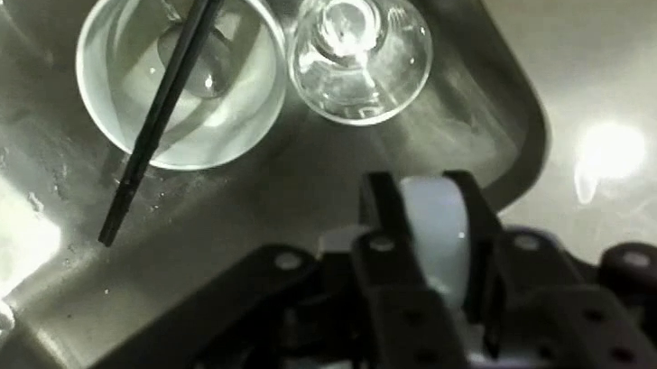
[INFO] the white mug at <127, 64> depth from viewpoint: 0.371 metres
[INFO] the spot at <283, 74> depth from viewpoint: 0.351 metres
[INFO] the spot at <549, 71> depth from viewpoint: 0.243 metres
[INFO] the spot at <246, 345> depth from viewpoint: 0.103 metres
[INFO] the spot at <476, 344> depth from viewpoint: 0.136 metres
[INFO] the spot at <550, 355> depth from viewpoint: 0.100 metres
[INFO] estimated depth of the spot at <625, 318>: 0.100 metres
